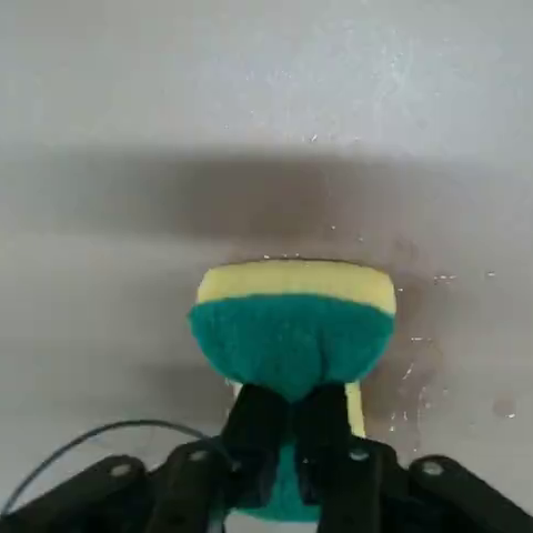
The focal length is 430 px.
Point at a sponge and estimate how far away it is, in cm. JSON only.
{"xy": [291, 327], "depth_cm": 13.6}
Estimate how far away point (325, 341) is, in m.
0.136
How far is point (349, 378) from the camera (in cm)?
13.8
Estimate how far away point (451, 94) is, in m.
0.150
